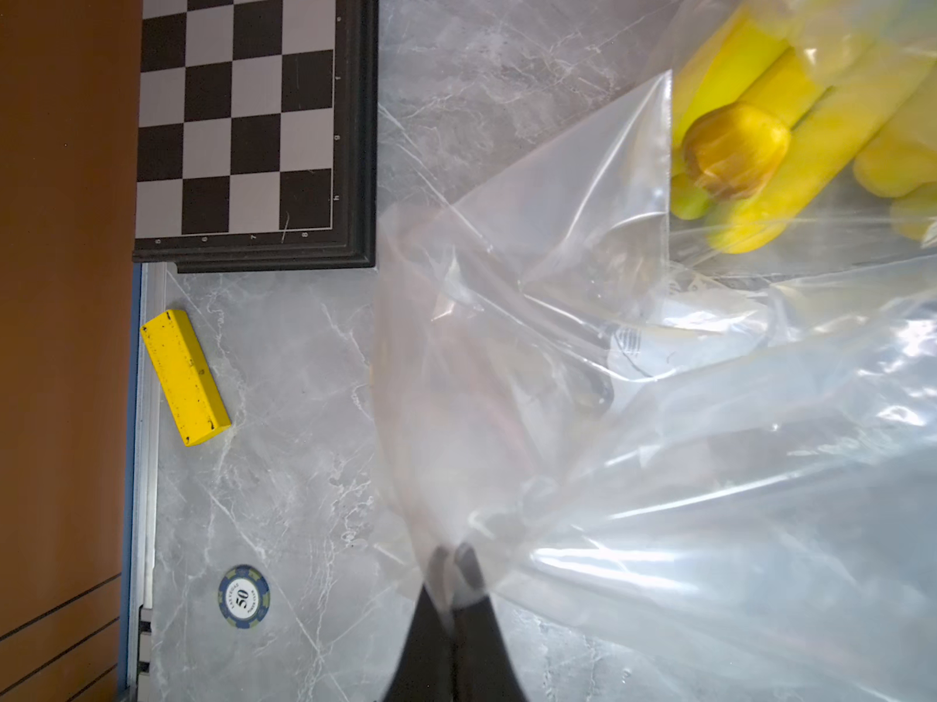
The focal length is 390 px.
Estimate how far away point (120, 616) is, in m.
0.321
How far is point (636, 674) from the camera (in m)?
0.244
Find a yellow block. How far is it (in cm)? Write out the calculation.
Location: (196, 405)
Edges: (160, 315), (209, 438)
Span in pixels = sqrt((209 - 160)^2 + (438 - 315)^2) = 132 px
Real span: about 9.2 cm
Depth = focal length * real span / span in pixels = 390 * 9.2 / 132 = 27.2 cm
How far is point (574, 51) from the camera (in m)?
0.262
